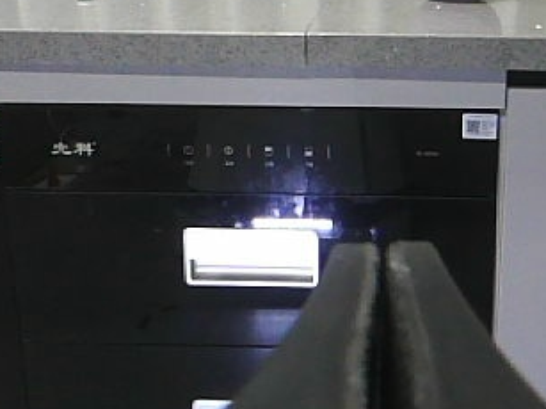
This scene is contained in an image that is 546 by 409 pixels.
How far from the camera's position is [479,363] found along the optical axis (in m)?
0.088

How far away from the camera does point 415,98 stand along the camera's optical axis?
0.997 meters

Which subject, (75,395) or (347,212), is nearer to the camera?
(347,212)

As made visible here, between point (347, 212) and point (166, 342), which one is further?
point (166, 342)

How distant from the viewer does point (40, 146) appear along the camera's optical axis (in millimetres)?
1095

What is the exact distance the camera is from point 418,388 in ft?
0.278

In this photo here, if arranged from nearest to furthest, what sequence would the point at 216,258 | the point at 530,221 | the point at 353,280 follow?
the point at 353,280 → the point at 530,221 → the point at 216,258

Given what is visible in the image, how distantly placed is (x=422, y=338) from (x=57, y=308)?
113.1 cm

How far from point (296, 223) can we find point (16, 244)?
345mm

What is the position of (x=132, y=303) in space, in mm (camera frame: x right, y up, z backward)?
(-172, -120, -1164)

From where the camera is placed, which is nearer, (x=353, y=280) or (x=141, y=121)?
(x=353, y=280)

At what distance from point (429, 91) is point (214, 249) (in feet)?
1.088

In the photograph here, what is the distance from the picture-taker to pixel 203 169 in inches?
42.37

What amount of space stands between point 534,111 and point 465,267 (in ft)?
0.707

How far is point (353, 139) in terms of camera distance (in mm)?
1031

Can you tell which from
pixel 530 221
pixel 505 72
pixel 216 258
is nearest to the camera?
pixel 505 72

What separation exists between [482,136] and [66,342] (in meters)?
0.589

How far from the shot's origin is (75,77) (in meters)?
1.047

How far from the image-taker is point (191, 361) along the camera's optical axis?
1186 mm

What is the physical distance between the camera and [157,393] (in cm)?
121.4

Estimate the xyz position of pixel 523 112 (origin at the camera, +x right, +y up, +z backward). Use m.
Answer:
(0.284, 0.102, -0.980)

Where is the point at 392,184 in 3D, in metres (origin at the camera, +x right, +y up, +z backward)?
(0.140, 0.023, -1.046)
